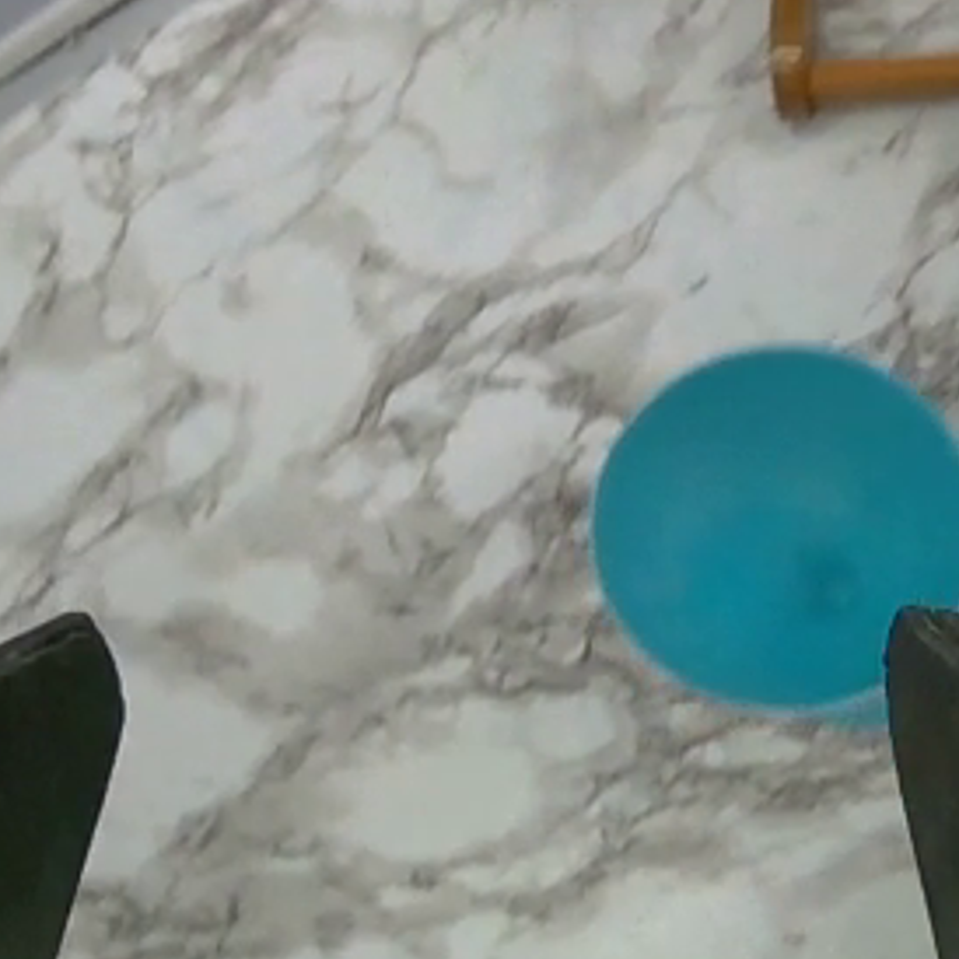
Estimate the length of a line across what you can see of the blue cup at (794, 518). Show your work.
Real size ≈ 8.1 cm
Edge pixels: (680, 681), (894, 378)
Size in pixels = √((894 - 680)² + (681 - 378)²) = 371 px
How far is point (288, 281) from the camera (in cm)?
54.4
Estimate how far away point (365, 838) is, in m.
0.48
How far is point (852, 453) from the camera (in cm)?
33.0
